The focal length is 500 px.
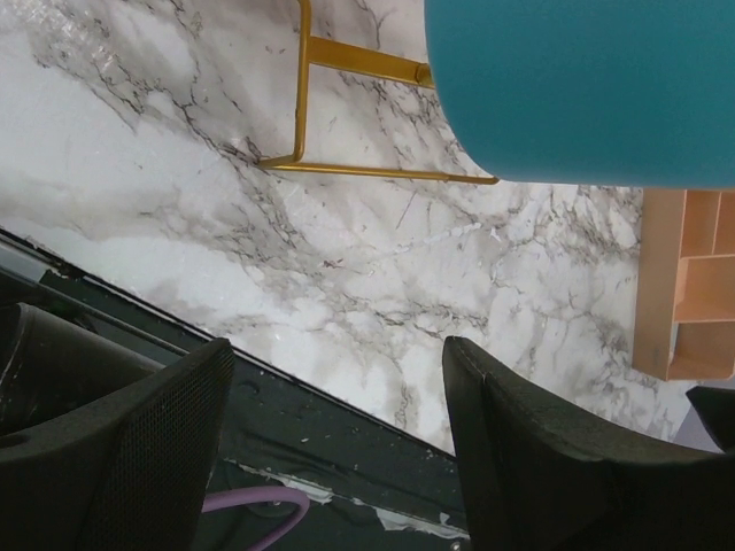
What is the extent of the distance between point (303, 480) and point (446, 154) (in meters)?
0.256

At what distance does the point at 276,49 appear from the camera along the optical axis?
26.9 cm

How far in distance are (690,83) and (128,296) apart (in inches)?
9.90

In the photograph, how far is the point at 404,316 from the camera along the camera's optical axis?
375 millimetres

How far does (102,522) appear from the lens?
2.78 inches

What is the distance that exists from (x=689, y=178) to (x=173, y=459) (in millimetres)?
118

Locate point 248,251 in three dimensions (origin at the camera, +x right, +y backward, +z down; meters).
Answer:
(-0.069, -0.288, -0.014)

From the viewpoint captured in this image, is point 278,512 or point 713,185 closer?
point 713,185

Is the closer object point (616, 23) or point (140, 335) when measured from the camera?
point (616, 23)

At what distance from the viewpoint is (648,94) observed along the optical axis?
90mm

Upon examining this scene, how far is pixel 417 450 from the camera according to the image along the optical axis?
423 millimetres

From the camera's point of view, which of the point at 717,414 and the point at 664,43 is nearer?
the point at 664,43

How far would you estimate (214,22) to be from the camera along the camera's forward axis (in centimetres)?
24.7

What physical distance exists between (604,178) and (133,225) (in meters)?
0.219

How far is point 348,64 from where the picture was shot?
0.801 feet

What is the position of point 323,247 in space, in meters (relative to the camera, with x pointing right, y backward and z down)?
(-0.028, -0.317, -0.018)

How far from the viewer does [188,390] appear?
107 millimetres
